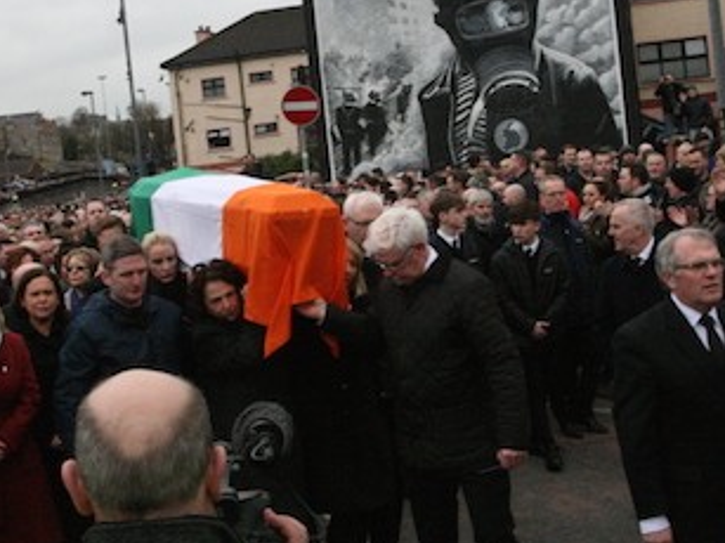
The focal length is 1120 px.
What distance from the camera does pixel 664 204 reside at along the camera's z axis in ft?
32.5

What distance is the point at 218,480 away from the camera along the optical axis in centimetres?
234

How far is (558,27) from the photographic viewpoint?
3340 cm

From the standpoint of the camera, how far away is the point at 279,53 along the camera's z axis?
5909 centimetres

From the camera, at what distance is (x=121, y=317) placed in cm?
575

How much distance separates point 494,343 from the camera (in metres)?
5.00

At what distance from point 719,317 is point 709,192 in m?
4.78

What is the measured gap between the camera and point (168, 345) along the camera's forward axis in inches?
227

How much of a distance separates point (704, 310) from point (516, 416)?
97cm

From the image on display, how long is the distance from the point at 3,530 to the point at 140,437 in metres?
4.15

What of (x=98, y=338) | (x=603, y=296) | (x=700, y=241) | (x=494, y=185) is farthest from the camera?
(x=494, y=185)

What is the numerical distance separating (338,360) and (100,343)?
124 centimetres

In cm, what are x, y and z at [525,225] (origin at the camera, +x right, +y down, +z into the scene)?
(125, -36, 866)

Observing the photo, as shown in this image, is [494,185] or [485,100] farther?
[485,100]

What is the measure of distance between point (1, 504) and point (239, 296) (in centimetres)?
167

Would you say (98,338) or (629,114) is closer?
(98,338)

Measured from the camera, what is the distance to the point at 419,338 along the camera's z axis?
509 cm

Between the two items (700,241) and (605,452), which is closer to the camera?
(700,241)

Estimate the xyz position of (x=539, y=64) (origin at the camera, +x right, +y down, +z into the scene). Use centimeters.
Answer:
(530, -619, 3342)

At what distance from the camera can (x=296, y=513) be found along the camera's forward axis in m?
4.11

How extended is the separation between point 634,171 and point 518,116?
22227 mm

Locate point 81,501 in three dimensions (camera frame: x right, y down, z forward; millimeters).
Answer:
(-573, 468, 2302)

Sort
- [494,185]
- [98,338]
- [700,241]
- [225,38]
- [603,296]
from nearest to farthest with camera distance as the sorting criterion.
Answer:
[700,241] → [98,338] → [603,296] → [494,185] → [225,38]
